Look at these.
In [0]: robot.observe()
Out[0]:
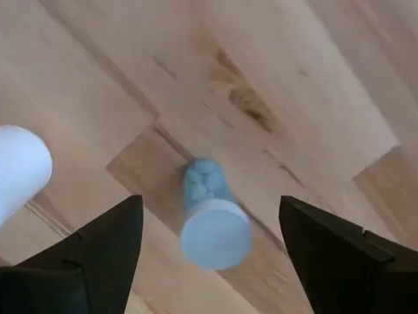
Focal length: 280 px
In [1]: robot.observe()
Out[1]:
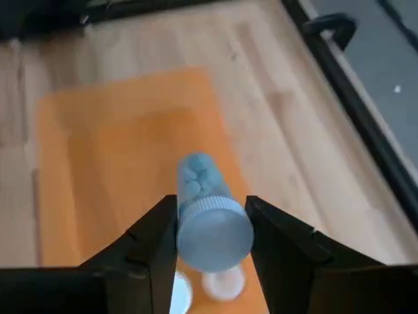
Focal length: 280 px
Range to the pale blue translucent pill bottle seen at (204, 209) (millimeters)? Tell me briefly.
89 mm.

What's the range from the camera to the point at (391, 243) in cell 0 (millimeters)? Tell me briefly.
71 mm, roughly.

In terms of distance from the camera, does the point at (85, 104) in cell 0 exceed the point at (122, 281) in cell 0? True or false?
true

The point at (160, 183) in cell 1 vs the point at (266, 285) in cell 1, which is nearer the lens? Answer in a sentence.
The point at (266, 285) in cell 1 is in front.

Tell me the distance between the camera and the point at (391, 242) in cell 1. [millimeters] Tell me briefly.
Close to 321 mm.

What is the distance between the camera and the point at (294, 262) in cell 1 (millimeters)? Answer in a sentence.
I'd estimate 69 mm.

